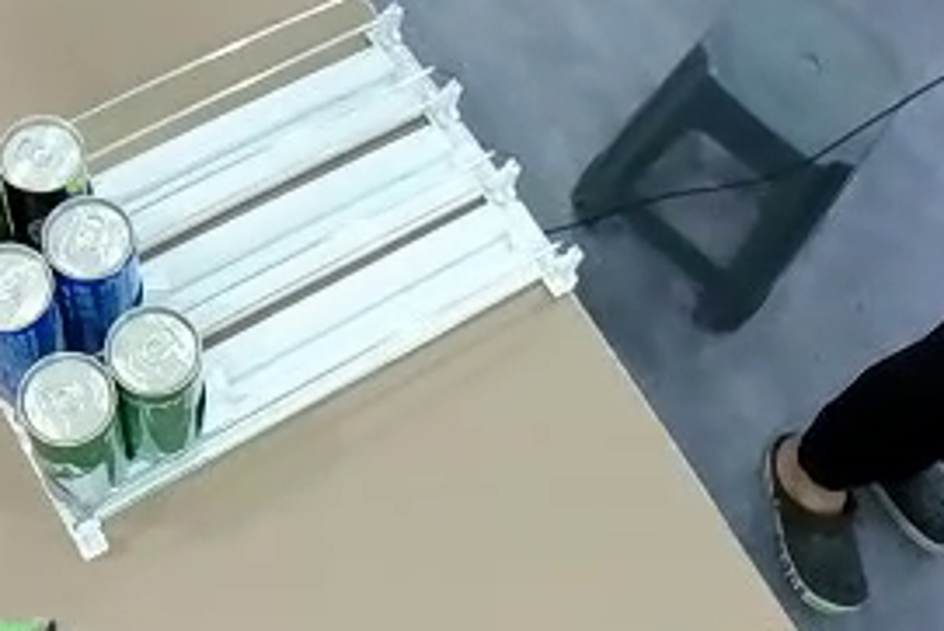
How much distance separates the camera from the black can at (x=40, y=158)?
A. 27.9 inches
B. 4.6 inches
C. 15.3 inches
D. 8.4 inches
A
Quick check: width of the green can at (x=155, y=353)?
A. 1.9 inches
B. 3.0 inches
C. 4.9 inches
A
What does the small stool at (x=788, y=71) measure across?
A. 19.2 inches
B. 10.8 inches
B
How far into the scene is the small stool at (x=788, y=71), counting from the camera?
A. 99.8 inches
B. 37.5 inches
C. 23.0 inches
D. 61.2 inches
D
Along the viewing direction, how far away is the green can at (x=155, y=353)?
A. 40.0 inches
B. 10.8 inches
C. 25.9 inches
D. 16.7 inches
C
